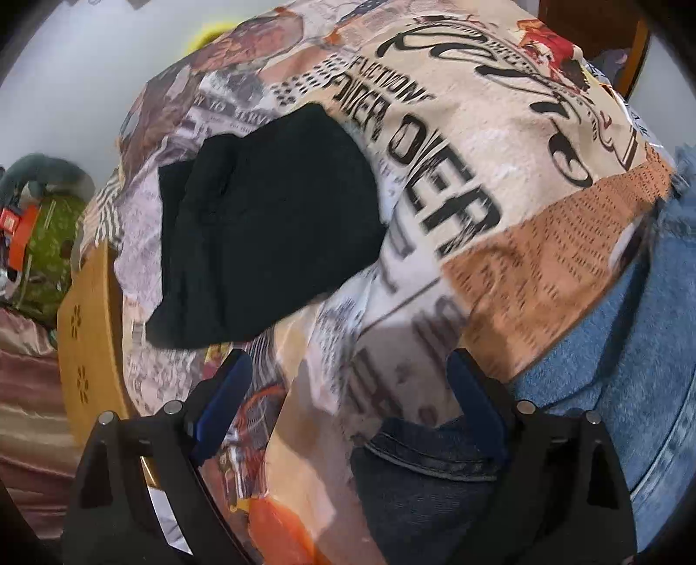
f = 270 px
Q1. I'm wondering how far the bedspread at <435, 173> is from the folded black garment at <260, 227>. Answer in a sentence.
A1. It comes to 165 millimeters.

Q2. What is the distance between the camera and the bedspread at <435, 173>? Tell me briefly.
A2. Looks like 138 millimeters.

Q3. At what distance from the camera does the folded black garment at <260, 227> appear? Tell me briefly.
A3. Around 237 millimeters.

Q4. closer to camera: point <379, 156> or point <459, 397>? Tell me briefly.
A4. point <459, 397>

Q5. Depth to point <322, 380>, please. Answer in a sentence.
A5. The camera is 173 millimeters from point <322, 380>.

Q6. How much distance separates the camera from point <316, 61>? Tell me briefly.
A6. 290 millimeters.

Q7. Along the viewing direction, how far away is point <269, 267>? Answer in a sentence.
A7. The camera is 224 millimeters from point <269, 267>.

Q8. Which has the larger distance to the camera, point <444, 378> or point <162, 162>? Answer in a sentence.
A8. My answer is point <162, 162>.

